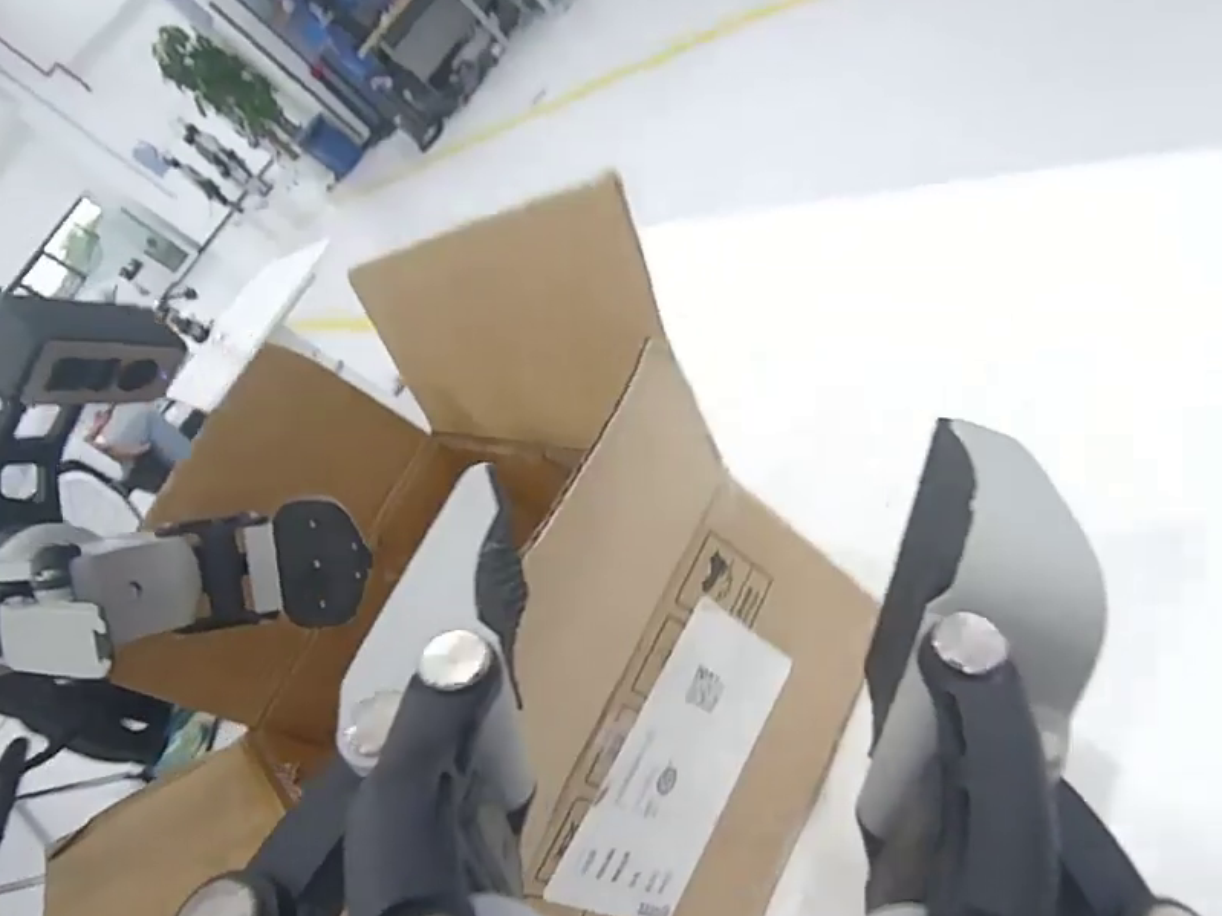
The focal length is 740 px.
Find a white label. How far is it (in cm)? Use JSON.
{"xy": [629, 863], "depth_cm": 27.0}
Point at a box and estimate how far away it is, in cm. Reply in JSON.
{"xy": [629, 532], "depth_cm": 24.1}
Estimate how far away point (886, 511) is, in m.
0.44
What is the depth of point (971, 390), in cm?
44.6
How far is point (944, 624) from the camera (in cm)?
8.5
